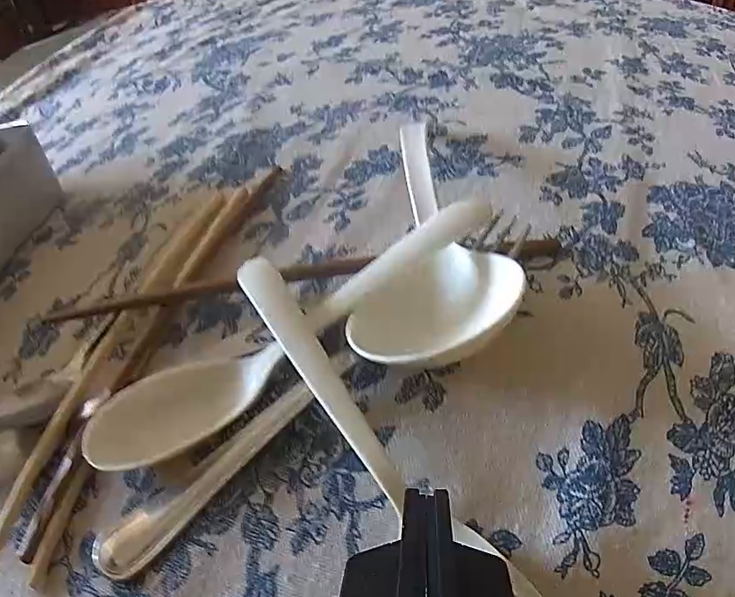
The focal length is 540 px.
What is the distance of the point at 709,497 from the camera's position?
122 millimetres

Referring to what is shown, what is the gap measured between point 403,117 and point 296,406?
7.48 inches

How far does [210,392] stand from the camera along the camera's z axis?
0.170 meters

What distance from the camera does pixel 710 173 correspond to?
227mm

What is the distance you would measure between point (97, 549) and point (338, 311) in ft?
0.356

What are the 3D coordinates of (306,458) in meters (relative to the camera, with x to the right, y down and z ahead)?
(-0.018, 0.046, 0.153)

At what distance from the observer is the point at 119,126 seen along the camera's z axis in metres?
0.363

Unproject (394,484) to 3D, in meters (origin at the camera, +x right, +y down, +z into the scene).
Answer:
(0.007, 0.050, 0.139)

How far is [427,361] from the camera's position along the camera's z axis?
15.5 cm

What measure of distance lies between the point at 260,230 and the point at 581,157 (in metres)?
0.154

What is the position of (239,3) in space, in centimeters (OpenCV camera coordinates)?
(-16.3, -36.8, 58.6)

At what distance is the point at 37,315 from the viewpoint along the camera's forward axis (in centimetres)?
22.6

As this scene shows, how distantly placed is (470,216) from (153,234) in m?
0.156

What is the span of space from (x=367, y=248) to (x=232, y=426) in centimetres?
8.8

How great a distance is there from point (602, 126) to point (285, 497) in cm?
24.2

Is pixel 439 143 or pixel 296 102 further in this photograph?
pixel 296 102

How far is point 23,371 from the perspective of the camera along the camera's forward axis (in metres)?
0.202

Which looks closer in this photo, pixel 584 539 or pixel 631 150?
pixel 584 539

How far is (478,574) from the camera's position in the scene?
0.086 metres

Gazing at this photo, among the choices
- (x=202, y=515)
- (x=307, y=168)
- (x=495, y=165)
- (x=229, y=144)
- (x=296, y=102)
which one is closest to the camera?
(x=202, y=515)

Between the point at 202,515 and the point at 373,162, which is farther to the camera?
the point at 373,162

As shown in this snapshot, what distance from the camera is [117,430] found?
0.157 m

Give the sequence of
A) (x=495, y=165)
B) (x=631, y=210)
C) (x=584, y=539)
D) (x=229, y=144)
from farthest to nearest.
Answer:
(x=229, y=144), (x=495, y=165), (x=631, y=210), (x=584, y=539)
